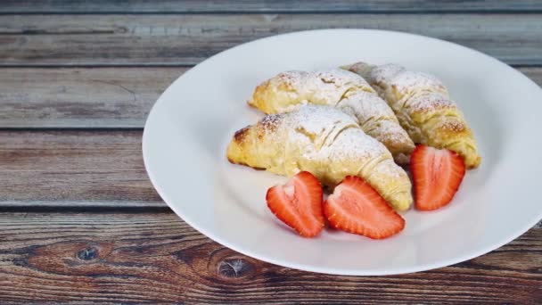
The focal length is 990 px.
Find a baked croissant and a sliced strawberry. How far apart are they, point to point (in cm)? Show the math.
Baked croissant: pixel (320, 150), depth ~ 59.4 cm
Sliced strawberry: pixel (361, 210), depth ~ 55.3 cm
Offset across the image ~ 4.0 cm
Depth offset = 59.4 - 55.3 = 4.1 cm
Distance = sqrt(offset across the image**2 + depth offset**2) = sqrt(4.0**2 + 4.1**2) = 5.7 cm
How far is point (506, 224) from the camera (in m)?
0.55
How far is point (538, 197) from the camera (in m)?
0.56
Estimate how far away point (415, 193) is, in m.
0.58
